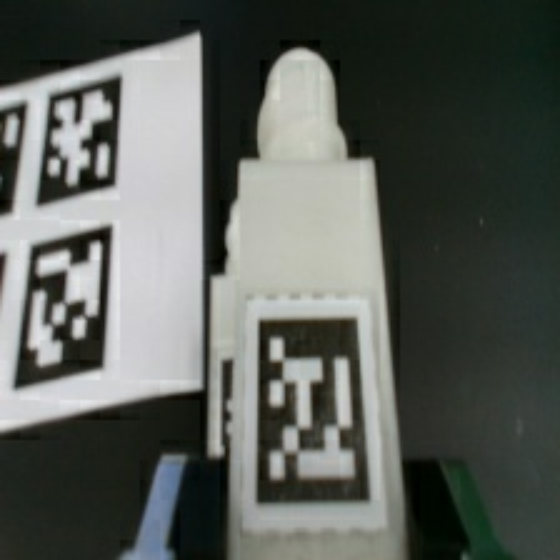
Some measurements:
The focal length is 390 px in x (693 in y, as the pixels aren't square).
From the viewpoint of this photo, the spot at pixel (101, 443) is 18.5cm away.
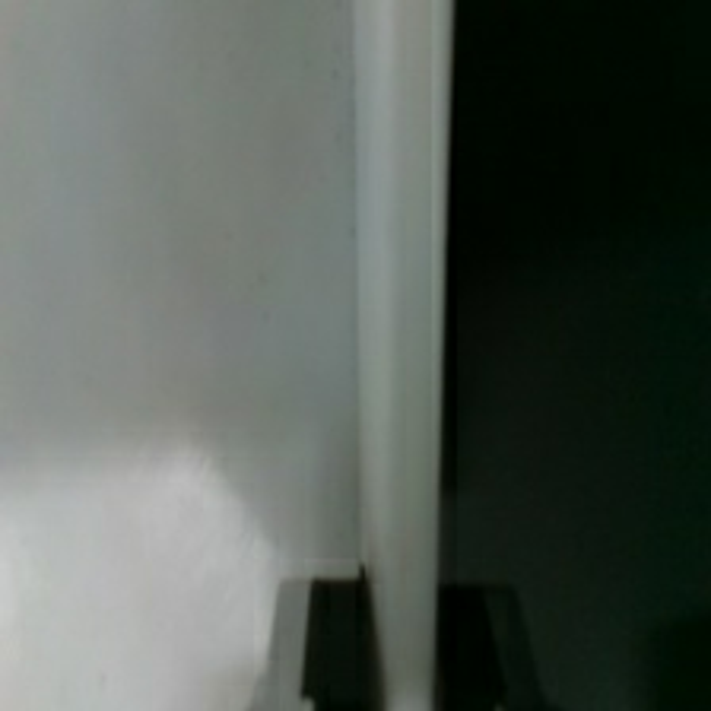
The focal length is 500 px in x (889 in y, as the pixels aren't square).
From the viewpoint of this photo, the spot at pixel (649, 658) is 11.8cm away.
